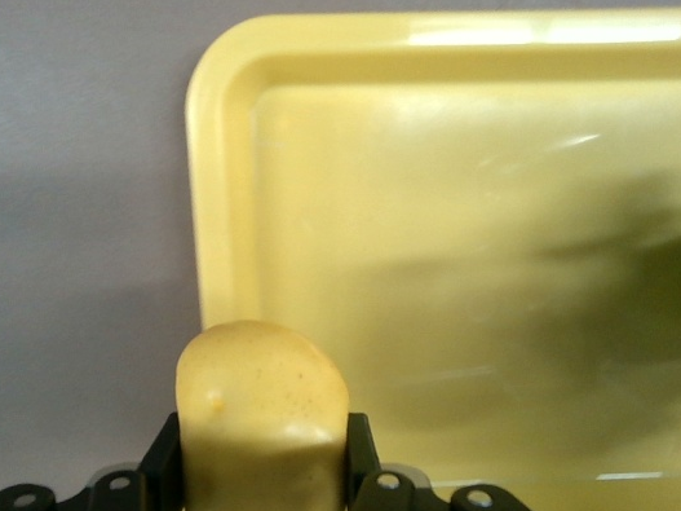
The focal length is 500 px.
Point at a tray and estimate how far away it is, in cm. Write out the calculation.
Location: (464, 198)
Endpoints: (448, 14), (448, 492)
Size in pixels = 492 − 14 = 478 px
Actual size ≈ 24.3 cm
Depth = focal length × actual size / size in pixels = 500 × 24.3 / 478 = 25.4 cm
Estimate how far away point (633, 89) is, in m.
0.232
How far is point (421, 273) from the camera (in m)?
0.254
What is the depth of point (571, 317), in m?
0.260
